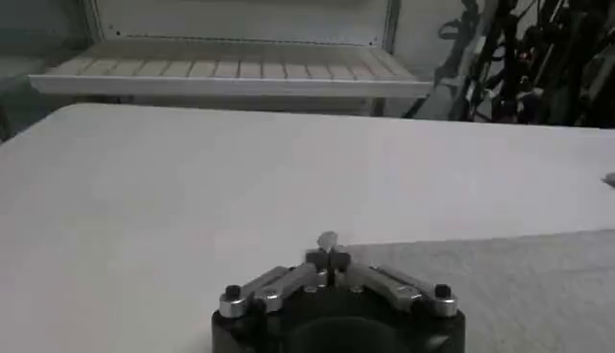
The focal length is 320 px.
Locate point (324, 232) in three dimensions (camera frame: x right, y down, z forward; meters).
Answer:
(0.012, 0.040, 0.246)

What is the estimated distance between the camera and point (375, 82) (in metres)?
0.770

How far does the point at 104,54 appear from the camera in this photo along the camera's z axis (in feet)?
2.687

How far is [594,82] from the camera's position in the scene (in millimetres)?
1189

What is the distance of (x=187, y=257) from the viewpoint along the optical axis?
0.217 meters

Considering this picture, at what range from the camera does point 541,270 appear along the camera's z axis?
0.218m

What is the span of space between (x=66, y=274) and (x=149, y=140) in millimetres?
181

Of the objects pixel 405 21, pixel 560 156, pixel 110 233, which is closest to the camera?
pixel 110 233

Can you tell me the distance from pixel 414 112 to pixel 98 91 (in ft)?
3.369

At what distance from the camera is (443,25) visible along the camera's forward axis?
1055 mm

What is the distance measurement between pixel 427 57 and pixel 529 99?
36.1cm

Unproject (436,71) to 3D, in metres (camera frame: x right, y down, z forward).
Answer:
(0.458, -0.391, 1.127)

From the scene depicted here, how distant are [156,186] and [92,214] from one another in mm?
52

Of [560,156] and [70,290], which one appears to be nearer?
[70,290]

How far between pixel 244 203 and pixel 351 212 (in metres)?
0.091

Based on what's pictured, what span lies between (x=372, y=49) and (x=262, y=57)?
387 mm

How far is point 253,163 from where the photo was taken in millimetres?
321

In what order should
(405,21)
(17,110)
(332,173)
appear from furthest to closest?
(405,21) → (17,110) → (332,173)

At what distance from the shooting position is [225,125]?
0.388 m

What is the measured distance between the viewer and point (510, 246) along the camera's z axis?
0.811 feet

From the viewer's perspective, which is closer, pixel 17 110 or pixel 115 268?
pixel 115 268

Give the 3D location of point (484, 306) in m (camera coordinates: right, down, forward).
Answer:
(0.106, 0.076, 0.189)
